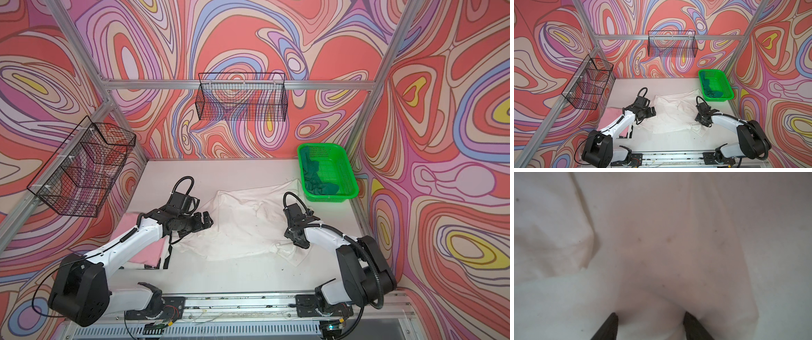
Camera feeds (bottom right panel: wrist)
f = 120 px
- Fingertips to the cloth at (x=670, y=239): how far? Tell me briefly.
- Approximately 6 centimeters.
